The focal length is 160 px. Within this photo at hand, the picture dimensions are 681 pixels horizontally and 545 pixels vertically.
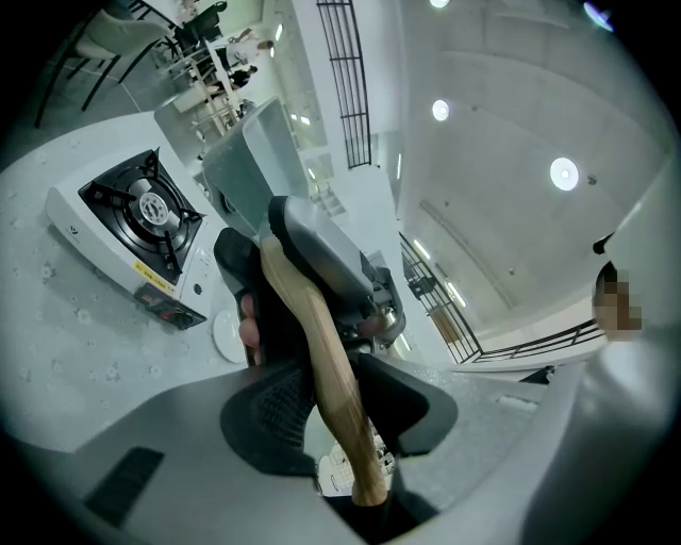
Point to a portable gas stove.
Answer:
[128, 230]

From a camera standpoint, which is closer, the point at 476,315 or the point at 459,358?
the point at 459,358

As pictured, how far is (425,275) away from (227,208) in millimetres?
4712

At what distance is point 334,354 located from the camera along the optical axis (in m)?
0.082

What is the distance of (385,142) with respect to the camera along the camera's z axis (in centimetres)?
377.7

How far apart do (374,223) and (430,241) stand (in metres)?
3.644

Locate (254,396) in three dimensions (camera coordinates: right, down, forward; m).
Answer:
(-0.031, 0.046, 0.047)

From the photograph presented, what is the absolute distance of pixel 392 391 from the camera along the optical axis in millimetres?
63

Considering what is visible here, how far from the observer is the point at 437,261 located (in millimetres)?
5321

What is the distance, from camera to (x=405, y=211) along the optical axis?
18.541 ft

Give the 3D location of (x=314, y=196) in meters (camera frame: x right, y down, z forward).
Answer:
(-0.527, -1.645, 3.269)

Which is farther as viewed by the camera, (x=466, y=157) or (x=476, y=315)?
(x=476, y=315)

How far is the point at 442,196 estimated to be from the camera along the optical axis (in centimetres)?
424.0

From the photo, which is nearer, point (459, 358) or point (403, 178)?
point (459, 358)

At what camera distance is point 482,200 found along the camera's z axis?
309.3cm

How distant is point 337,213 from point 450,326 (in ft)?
12.186

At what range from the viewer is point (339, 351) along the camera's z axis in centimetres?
8.5

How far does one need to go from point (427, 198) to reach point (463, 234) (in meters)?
1.753
